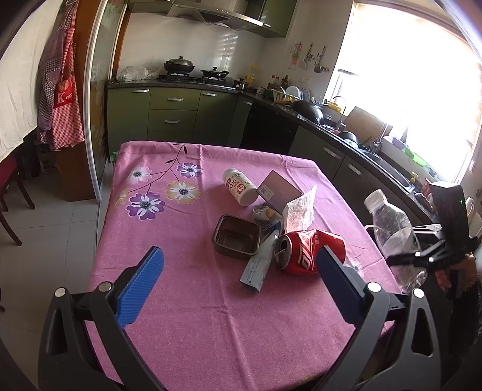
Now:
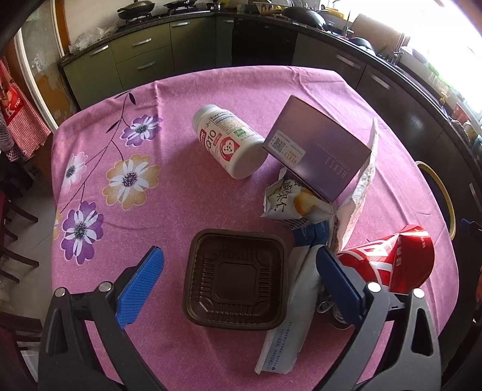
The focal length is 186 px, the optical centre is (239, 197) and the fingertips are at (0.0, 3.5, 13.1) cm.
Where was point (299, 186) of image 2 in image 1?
[269, 207]
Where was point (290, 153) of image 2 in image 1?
[267, 194]
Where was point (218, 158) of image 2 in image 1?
[234, 193]
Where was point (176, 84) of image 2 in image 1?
[213, 151]
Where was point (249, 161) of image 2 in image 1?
[249, 197]
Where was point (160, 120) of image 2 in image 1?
[201, 168]
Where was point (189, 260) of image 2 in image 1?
[217, 225]
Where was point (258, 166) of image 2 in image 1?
[253, 201]
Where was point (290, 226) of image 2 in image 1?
[263, 228]
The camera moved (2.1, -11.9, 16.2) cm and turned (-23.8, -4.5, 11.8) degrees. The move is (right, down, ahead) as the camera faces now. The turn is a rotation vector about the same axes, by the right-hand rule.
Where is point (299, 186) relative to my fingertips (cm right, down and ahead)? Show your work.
In image 1: (269, 207)
Lens distortion: small
Corrected for the turn = (269, 207) rotated by (23.8, 4.5, -11.8) degrees = (280, 118)
Shift in y = 118 - 186 = -68 px
Pixels from centre = 118 - 197 = -79 px
Depth = (focal length * move down - pixels from centre * move ahead) / shift = (186 * (-11.9) - (-79) * 16.2) / (-68) = (-2213.4 - (-1279.8)) / (-68) = -933.6 / (-68) = 13.7 cm
Right of the camera ≈ 4.6 cm
Down from the camera ≈ -0.9 cm
Offset = (right, down, depth) - fingertips = (4.6, -0.9, 13.7) - (0.0, 3.5, 13.1) = (4.6, -4.4, 0.6) cm
Would closing now pinch that exact spot? no
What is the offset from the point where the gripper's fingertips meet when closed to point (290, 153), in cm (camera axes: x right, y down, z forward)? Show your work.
In image 1: (267, 194)
Lens distortion: small
Corrected for the turn = (267, 194) rotated by (23.8, 4.5, -11.8) degrees = (276, 103)
Shift in y = 103 - 153 = -50 px
Pixels from centre = 103 - 197 = -94 px
Depth = (focal length * move down - pixels from centre * move ahead) / shift = (186 * (-11.9) - (-94) * 16.2) / (-50) = (-2213.4 - (-1522.8)) / (-50) = -690.6 / (-50) = 13.8 cm
Right of the camera ≈ 4.0 cm
Down from the camera ≈ -3.4 cm
Offset = (right, down, depth) - fingertips = (4.0, -3.4, 13.8) - (0.0, 3.5, 13.1) = (4.0, -6.9, 0.7) cm
Would closing now pinch that exact spot? no
